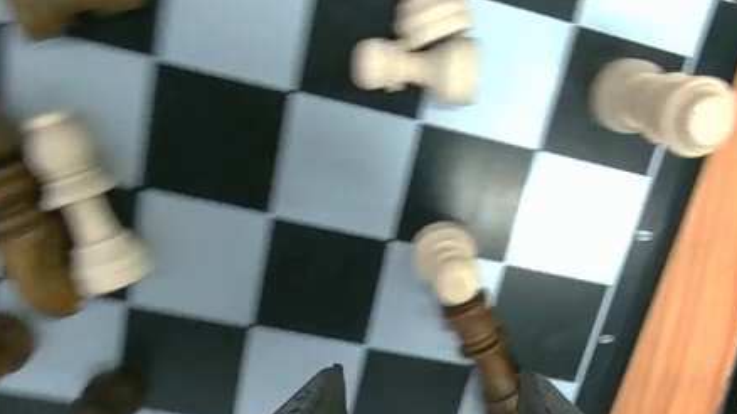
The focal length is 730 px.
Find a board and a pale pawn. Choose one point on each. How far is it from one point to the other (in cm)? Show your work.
Board: pixel (288, 170), depth ≈ 18.3 cm
Pale pawn: pixel (386, 66), depth ≈ 16.6 cm
Offset in the image plane ≈ 3.3 cm
Depth offset = 18.3 - 16.6 = 1.7 cm
Distance = √(offset in the image plane² + depth offset²) = √(3.3² + 1.7²) = 3.7 cm
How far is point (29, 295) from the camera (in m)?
0.170
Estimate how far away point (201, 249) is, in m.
0.187
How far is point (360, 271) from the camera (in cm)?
19.5
